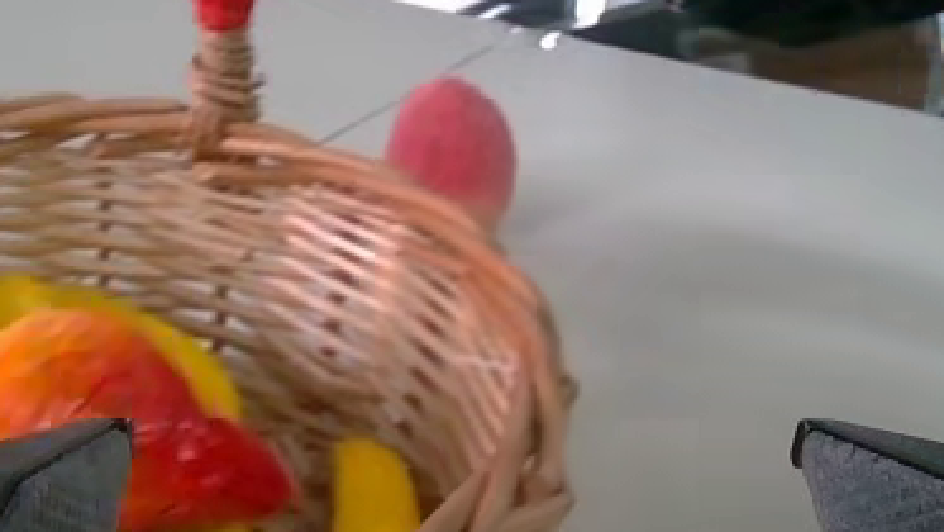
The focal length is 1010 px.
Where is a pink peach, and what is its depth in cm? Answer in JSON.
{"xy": [451, 143], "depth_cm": 41.7}
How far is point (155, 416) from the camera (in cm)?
19.8
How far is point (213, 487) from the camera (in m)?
0.20
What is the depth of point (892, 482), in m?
0.09
